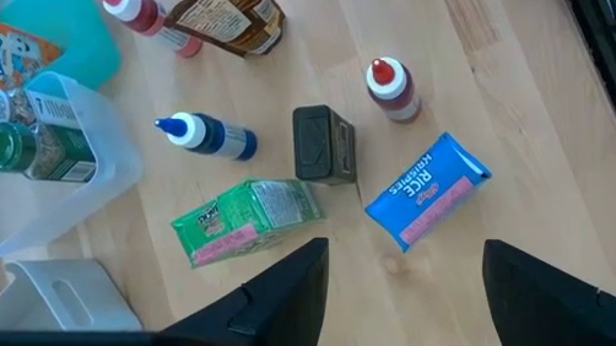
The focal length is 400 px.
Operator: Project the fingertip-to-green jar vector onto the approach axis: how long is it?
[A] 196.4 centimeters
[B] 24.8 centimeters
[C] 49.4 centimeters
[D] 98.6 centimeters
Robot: B
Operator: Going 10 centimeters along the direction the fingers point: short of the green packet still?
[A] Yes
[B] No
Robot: A
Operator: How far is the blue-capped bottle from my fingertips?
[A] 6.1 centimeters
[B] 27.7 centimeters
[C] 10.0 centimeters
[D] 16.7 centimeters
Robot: B
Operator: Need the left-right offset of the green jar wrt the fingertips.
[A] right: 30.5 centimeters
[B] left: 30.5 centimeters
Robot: B
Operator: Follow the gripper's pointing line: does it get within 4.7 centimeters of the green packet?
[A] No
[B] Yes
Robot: A
